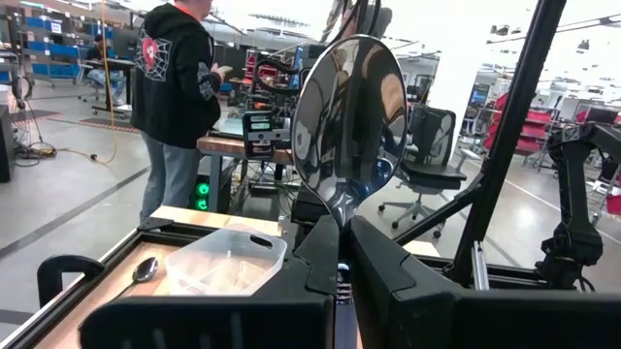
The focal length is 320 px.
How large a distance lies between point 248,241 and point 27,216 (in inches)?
101.06

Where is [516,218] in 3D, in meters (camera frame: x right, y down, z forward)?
(2.375, 0.484, 3.622)

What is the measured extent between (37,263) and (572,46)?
21.213ft

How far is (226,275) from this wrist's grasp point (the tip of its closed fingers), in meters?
0.569

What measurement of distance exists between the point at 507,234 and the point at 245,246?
332.8cm

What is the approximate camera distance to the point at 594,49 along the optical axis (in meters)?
4.385

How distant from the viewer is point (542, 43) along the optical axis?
567 millimetres

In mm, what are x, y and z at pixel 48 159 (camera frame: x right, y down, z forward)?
(-2851, -189, 3351)

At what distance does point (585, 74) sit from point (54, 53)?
794.6cm

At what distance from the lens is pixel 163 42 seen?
1398 mm

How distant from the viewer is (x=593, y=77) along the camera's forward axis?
14.767ft

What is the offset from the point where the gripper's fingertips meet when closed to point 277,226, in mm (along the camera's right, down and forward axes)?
(-102, 113, 734)

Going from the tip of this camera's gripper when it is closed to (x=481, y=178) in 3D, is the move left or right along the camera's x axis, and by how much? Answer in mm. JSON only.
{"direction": "right", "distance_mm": 344}

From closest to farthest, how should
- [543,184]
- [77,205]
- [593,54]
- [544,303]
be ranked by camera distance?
[544,303] → [77,205] → [593,54] → [543,184]

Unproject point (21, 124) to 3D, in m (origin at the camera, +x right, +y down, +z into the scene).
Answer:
(-3.505, -0.633, 3.751)

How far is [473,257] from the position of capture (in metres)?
0.687

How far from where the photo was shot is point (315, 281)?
6.2 centimetres

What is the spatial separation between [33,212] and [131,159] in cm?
145.6

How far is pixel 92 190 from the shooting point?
2847mm

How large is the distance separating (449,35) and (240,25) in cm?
322.9

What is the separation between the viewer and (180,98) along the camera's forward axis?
1.503m

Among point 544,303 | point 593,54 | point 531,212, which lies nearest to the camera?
point 544,303

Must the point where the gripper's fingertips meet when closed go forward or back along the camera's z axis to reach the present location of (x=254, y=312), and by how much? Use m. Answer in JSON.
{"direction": "back", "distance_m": 0.075}

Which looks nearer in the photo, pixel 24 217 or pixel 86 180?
pixel 24 217

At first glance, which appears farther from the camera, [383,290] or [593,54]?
[593,54]

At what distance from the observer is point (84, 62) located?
4.946m

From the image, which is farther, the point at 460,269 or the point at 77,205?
the point at 77,205
